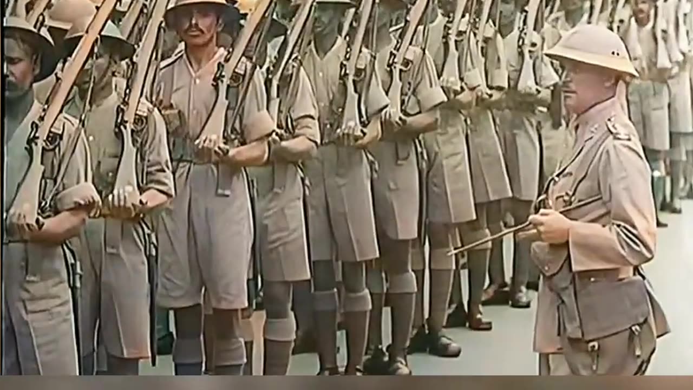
The swagger stick has a depth from the camera of 4.49 m.
The khaki pith helmet near (x=594, y=49) has a depth from the camera of 4.51 m.
The spot at pixel (x=105, y=328) has a depth from the camera of 4.48 m.
The spot at pixel (x=417, y=160) has a depth from the camera of 4.51 m.
The spot at pixel (x=635, y=239) has a depth from the camera of 4.45 m.
The spot at pixel (x=194, y=59) has a depth from the camera of 4.51 m.
As the crow flies, the khaki pith helmet near (x=594, y=49) to the swagger stick near (x=522, y=227) is 0.68 m.
Going straight from the spot at pixel (x=105, y=328) to the spot at pixel (x=417, y=160) covers 1.24 m.
